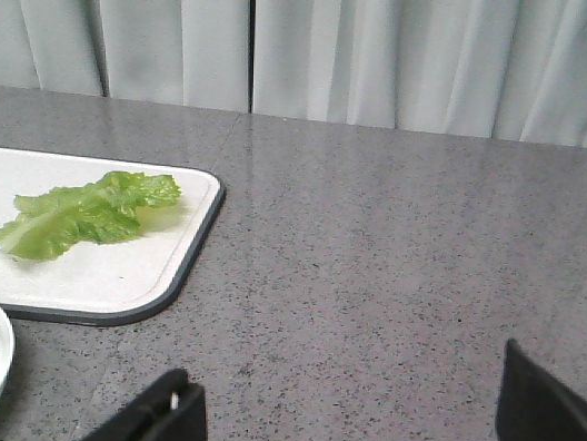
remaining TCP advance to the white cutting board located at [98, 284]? 27 centimeters
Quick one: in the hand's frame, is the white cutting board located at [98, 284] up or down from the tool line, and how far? Down 9 centimeters
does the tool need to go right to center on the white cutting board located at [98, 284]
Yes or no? No
